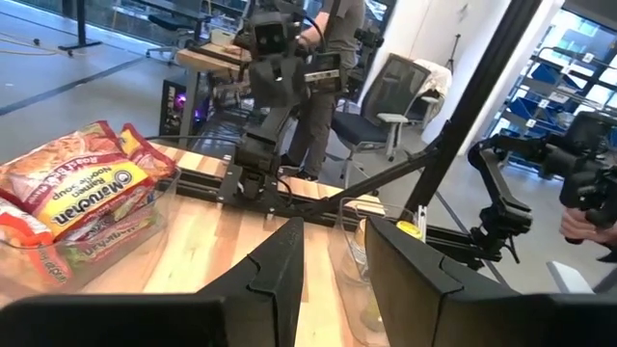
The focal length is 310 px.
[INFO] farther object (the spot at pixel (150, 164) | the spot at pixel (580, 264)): spot at pixel (580, 264)
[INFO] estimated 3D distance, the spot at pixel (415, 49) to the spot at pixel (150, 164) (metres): 4.11
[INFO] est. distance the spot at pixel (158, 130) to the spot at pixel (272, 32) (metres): 2.62
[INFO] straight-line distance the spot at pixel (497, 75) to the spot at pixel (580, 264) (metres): 3.20
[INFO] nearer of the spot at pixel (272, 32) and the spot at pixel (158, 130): spot at pixel (272, 32)
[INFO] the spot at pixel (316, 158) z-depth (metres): 2.51
